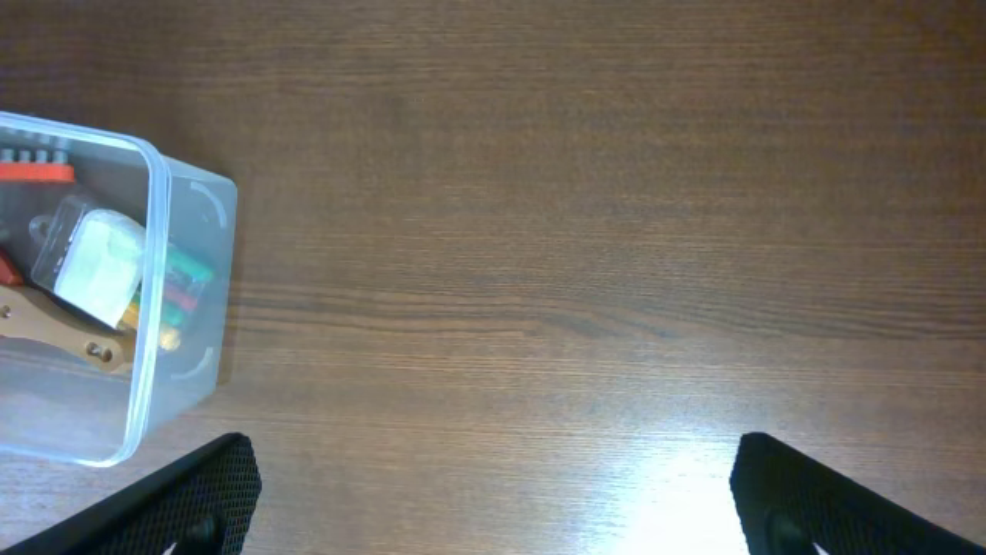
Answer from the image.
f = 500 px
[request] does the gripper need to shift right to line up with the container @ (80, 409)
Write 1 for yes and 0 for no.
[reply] 0
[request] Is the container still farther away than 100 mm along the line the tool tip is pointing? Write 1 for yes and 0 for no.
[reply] 1
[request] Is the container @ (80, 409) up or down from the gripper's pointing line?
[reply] down
